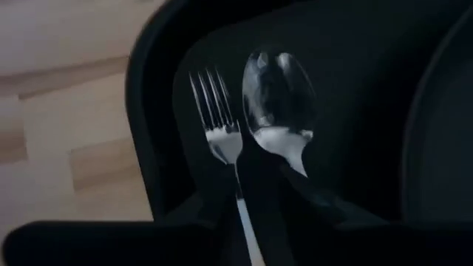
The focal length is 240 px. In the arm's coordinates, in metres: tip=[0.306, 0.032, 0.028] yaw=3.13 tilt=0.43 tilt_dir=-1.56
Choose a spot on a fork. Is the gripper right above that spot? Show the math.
Fork: pixel (216, 117)
Spot straight below the gripper: (255, 171)
Error right in the image ≈ -0.024 m
Error up in the image ≈ 0.034 m
Image right, in the arm's axes = (cos(yaw), sin(yaw)) = (cos(3.13), sin(3.13)) = (-1.000, 0.012)
Image up, in the arm's axes = (-sin(yaw), cos(yaw)) = (-0.012, -1.000)
Move = error right × image right + error up × image up = -0.024 × (-1.000, 0.012) + 0.034 × (-0.012, -1.000) = (0.024, -0.034) m
New position = tip + move = (0.306, 0.032) + (0.024, -0.034) = (0.330, -0.002) m
Length of the move = √(0.024² + (-0.034)²) = 0.042 m
Lined up (within 0.02 m)? 0.042 ≥ 0.02, so no
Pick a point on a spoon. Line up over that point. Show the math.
Spoon: pixel (279, 96)
Spot straight below the gripper: (255, 171)
Error right in the image ≈ 0.015 m
Error up in the image ≈ 0.046 m
Image right, in the arm's axes = (cos(yaw), sin(yaw)) = (cos(3.13), sin(3.13)) = (-1.000, 0.012)
Image up, in the arm's axes = (-sin(yaw), cos(yaw)) = (-0.012, -1.000)
Move = error right × image right + error up × image up = 0.015 × (-1.000, 0.012) + 0.046 × (-0.012, -1.000) = (-0.016, -0.046) m
New position = tip + move = (0.306, 0.032) + (-0.016, -0.046) = (0.290, -0.014) m
Length of the move = √((-0.016)² + (-0.046)²) = 0.049 m
Already lined up (within 0.02 m)? 0.049 ≥ 0.02, so no
